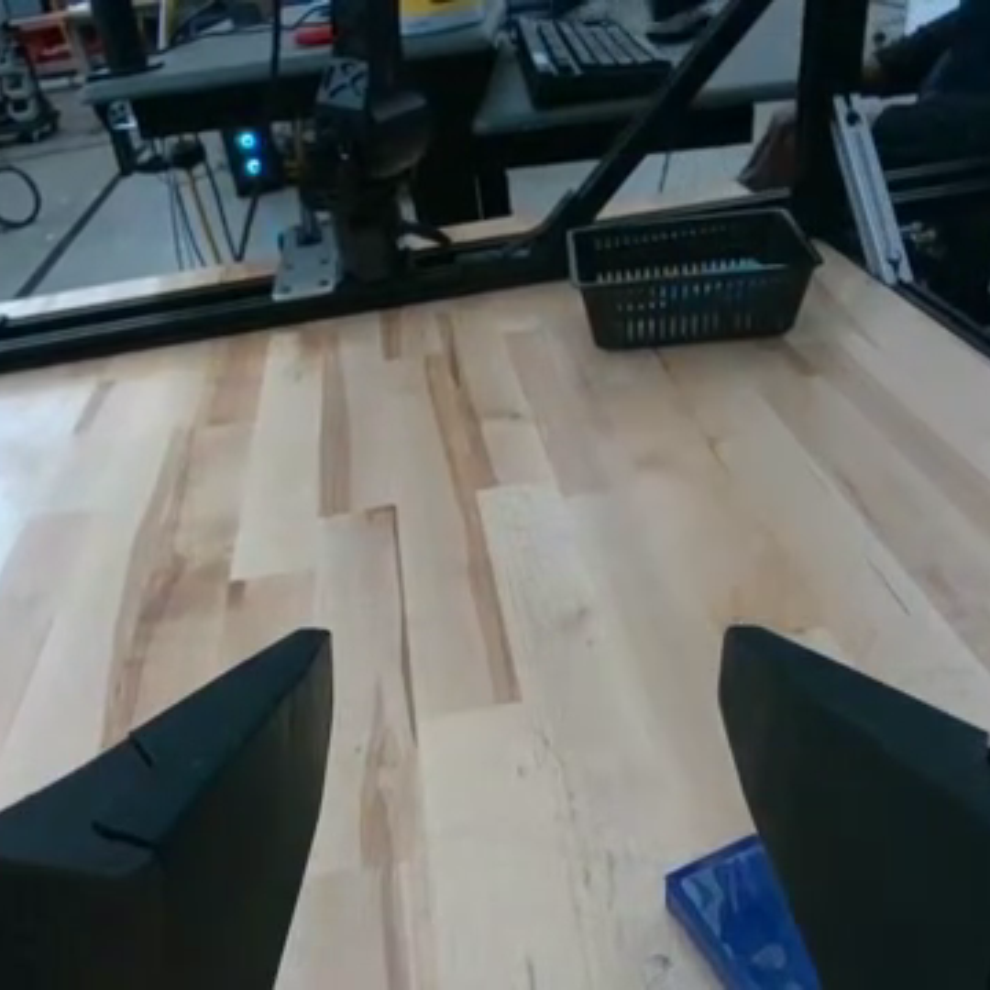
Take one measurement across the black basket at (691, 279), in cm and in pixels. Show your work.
Actual size ≈ 14.5 cm
Opposite edges: (580, 290), (813, 268)
Apparent size = sqrt((813 - 580)^2 + (290 - 268)^2) = 234 px
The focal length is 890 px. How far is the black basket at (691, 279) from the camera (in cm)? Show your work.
Depth = focal length * actual size / apparent size = 890 * 14.5 / 234 = 55.1 cm
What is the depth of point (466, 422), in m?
0.548
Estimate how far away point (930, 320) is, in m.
0.574
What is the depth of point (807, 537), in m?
0.416
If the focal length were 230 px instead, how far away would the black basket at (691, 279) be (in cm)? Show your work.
Depth = focal length * actual size / apparent size = 230 * 14.5 / 234 = 14.3 cm
